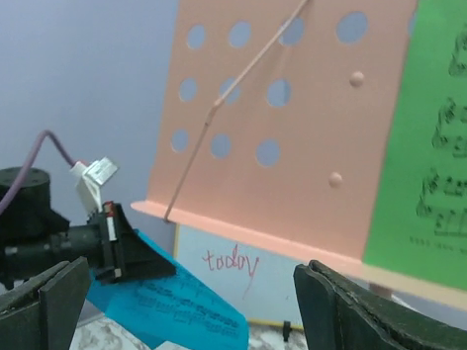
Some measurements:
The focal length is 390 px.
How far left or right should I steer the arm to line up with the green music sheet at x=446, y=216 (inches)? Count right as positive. 5.5
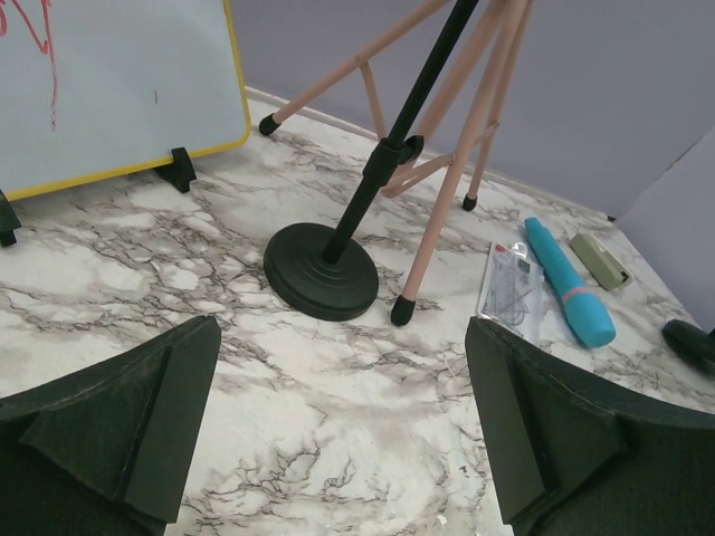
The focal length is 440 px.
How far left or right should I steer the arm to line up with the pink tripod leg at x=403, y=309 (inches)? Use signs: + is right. 1.8
